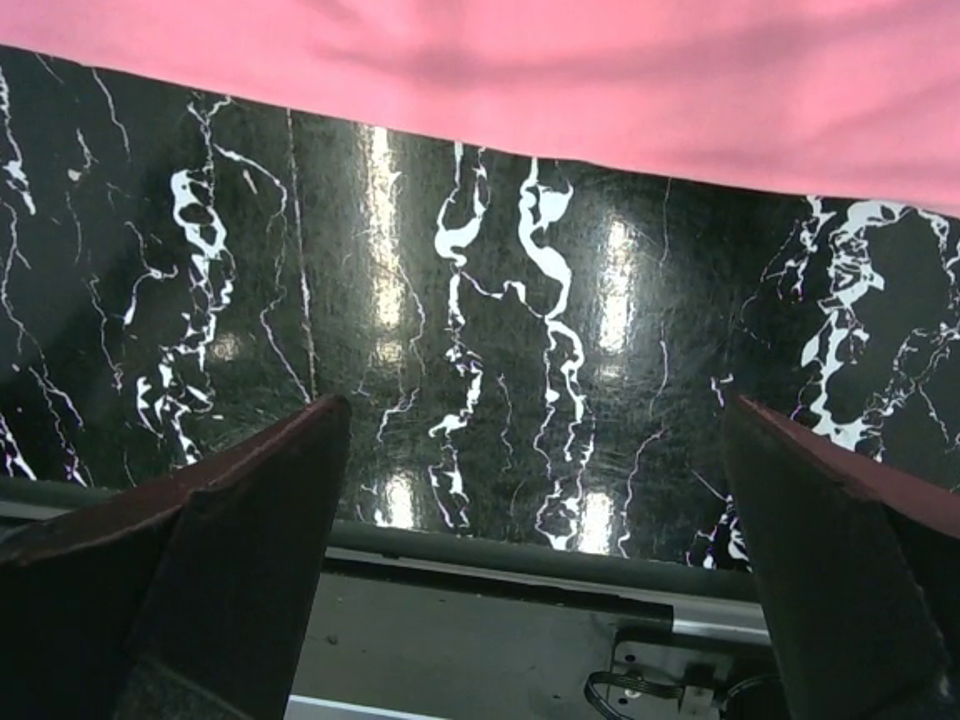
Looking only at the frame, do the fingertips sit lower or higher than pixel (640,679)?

higher

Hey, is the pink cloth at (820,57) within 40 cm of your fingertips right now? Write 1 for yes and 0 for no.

1

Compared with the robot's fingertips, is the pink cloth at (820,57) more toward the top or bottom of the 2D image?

top

